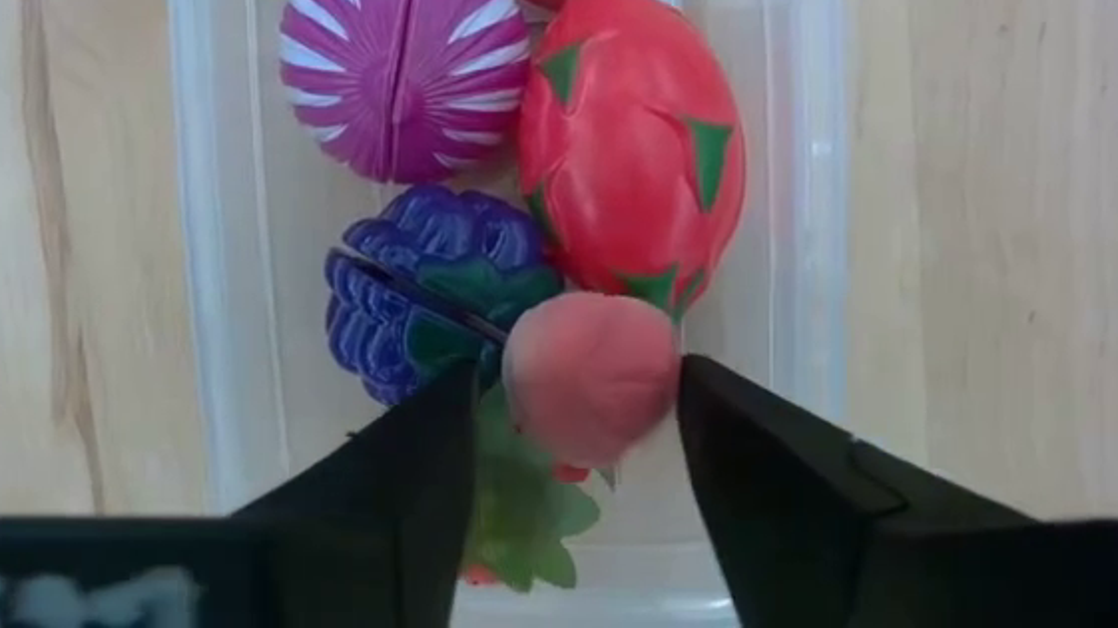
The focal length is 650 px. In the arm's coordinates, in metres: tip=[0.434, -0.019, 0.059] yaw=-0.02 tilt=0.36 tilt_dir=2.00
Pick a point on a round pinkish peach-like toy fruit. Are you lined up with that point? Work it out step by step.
Round pinkish peach-like toy fruit: at (588, 373)
Going straight down, the gripper lands at: (577, 381)
Gap right in the image: about 0.003 m
Gap up in the image: about 0.004 m
Image right, in the arm's axes = (cos(yaw), sin(yaw)) = (cos(-0.02), sin(-0.02)) = (1.000, -0.020)
Image up, in the arm's axes = (-sin(yaw), cos(yaw)) = (0.020, 1.000)
Move = gap right * image right + gap up * image up = 0.003 * (1.000, -0.020) + 0.004 * (0.020, 1.000) = (0.003, 0.004) m
Target = tip + move = (0.434, -0.019) + (0.003, 0.004) = (0.437, -0.015) m
Distance to move = sqrt(0.003^2 + 0.004^2) = 0.005 m
Lined up (within 0.02 m)? 0.005 < 0.02, so yes
